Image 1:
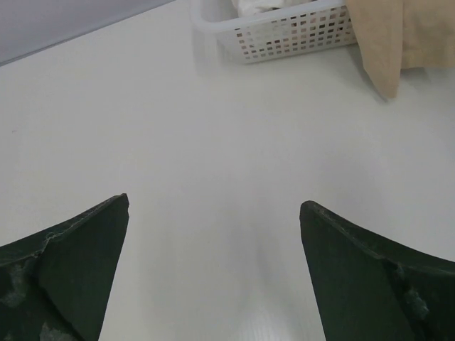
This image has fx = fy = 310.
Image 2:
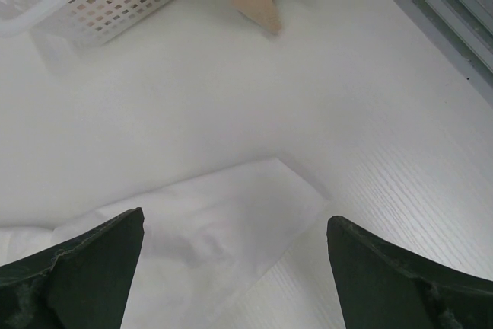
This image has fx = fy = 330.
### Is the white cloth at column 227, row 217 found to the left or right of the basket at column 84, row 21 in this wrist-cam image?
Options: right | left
right

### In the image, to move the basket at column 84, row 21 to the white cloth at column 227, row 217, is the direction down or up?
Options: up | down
down

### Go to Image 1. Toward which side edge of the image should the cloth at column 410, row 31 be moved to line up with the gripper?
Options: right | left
left

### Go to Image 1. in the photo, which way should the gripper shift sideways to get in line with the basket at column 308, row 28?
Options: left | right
right

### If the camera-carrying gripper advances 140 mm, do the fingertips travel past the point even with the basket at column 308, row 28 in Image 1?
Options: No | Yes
No

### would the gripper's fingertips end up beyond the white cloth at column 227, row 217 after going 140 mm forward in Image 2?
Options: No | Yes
Yes

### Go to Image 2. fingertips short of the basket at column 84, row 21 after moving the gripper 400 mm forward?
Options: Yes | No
No

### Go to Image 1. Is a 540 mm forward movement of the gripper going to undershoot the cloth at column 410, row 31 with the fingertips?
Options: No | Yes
No

